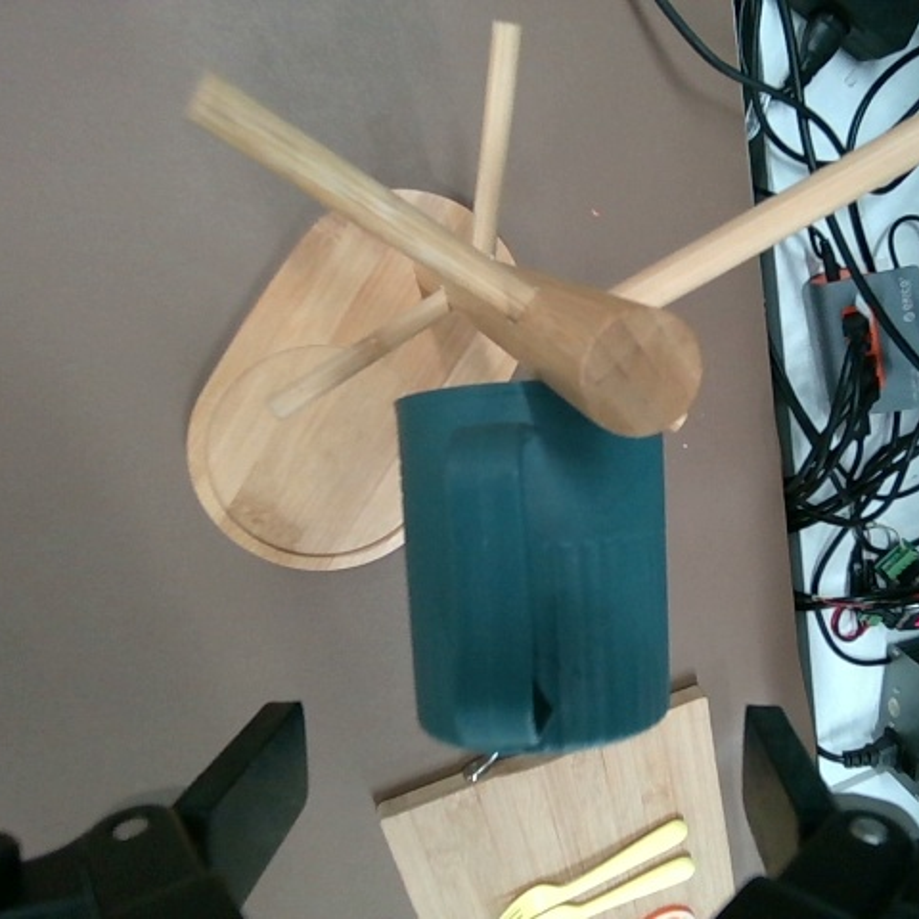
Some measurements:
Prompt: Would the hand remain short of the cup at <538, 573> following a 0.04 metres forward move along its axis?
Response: No

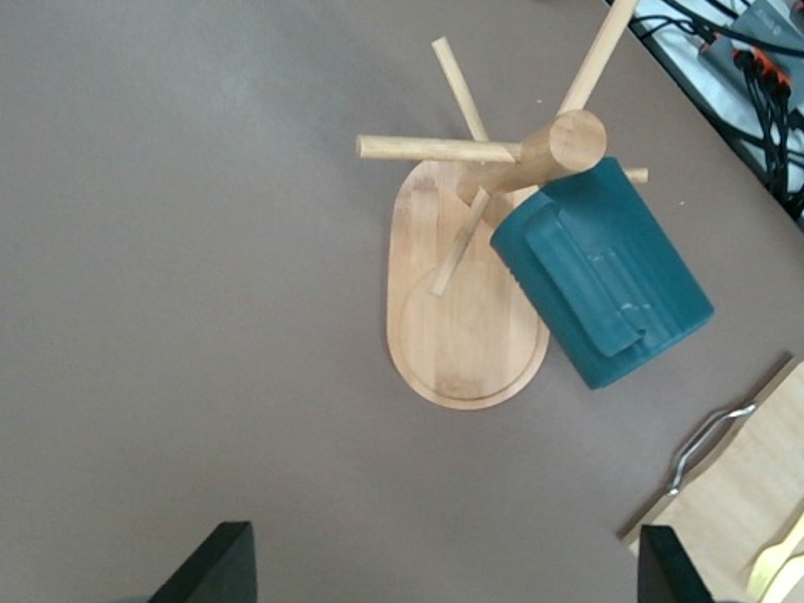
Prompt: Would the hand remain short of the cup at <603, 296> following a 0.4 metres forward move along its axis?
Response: No

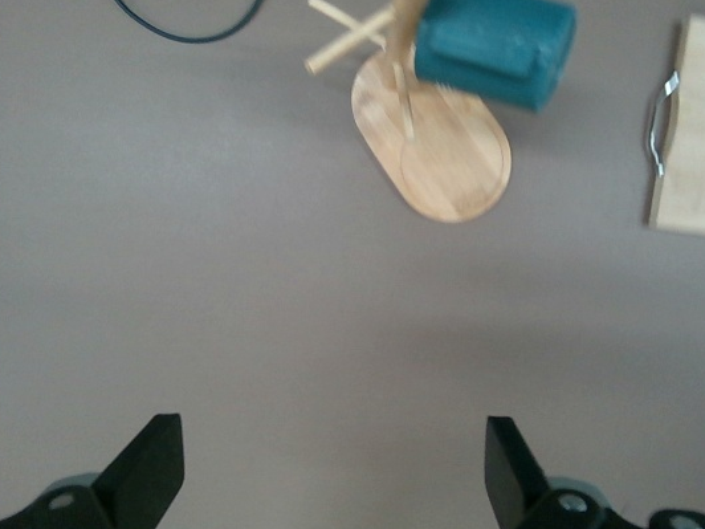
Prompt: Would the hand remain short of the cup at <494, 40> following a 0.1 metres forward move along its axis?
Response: Yes

